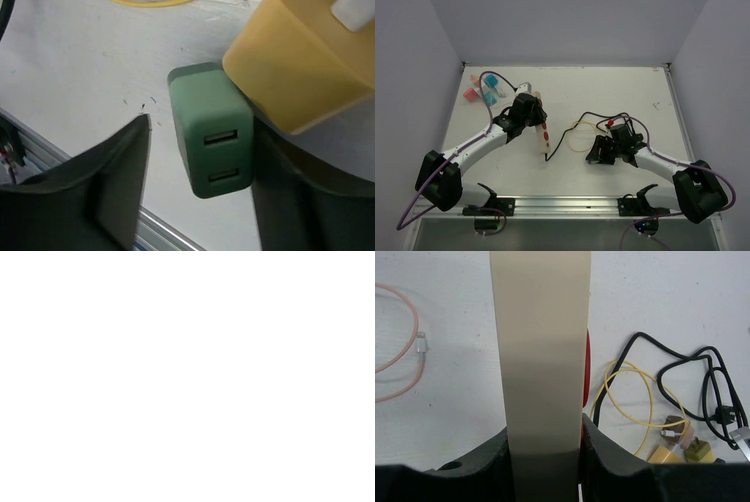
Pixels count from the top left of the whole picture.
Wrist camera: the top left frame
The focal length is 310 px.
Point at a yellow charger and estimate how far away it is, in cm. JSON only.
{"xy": [314, 49], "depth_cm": 8.2}
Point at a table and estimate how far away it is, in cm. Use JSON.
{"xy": [83, 64], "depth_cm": 22.9}
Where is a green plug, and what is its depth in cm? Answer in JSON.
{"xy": [212, 139], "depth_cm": 11.4}
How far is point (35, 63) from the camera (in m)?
0.282
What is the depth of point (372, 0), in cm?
7.6
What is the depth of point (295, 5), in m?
0.084
